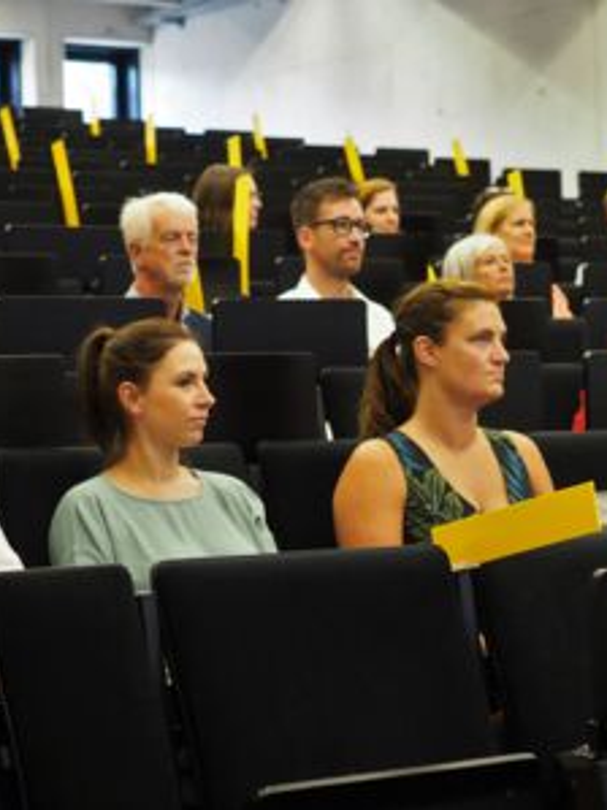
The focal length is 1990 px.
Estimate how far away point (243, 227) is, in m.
5.20
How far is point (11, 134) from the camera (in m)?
8.62
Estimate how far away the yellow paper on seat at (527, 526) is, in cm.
225.0
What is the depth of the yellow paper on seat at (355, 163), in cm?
881.2
